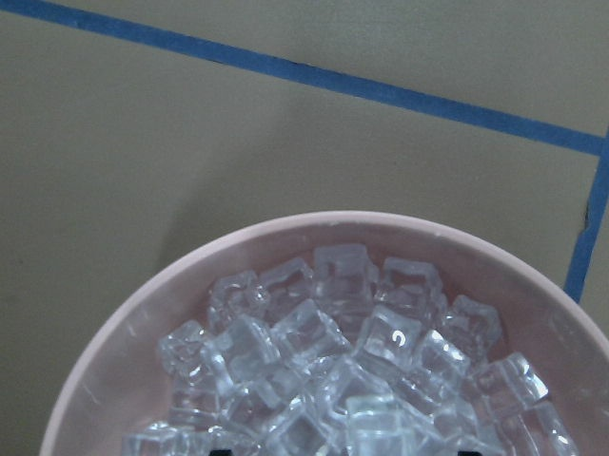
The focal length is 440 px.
Which way should I slide the picture under the crop box to centre the ice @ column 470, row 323, left or right?
a: right b: left
=> b
Which way does the pink bowl @ column 115, row 391 travel if it's shoved outward, away from the photo's middle, right or left?
a: left b: right
=> a
